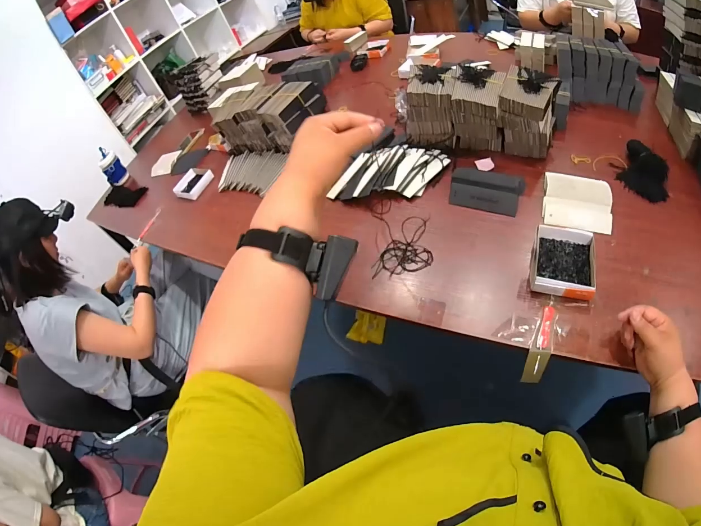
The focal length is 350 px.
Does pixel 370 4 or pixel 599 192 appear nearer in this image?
pixel 599 192

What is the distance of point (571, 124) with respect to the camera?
65.9cm

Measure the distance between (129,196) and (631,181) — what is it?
1.494 metres

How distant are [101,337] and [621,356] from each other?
3.284 ft

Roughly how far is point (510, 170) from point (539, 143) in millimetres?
85

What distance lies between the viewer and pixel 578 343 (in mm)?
401

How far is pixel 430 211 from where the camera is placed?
2.049 feet

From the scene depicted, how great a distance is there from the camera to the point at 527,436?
1.023 feet

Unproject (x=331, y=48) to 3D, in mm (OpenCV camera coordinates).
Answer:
(-100, -984, 1375)

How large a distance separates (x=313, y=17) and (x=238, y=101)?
1.084m

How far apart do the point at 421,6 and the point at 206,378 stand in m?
2.227

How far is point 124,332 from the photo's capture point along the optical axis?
2.261 feet

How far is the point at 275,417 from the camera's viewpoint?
263 mm

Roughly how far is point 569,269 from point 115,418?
1278 mm

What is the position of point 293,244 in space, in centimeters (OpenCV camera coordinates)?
(-5.7, -1.8, 34.0)

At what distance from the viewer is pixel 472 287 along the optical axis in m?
0.506

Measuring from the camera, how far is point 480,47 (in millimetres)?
997

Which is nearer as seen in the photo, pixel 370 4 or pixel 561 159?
pixel 561 159

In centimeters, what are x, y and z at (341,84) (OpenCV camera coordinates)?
(-3.9, -61.7, 108.5)

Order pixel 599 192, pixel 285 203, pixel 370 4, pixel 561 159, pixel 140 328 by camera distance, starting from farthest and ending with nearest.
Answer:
pixel 370 4
pixel 140 328
pixel 561 159
pixel 599 192
pixel 285 203

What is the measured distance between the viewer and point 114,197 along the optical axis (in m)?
1.108

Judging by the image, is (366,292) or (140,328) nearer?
(366,292)

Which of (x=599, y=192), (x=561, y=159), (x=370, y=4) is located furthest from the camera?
(x=370, y=4)
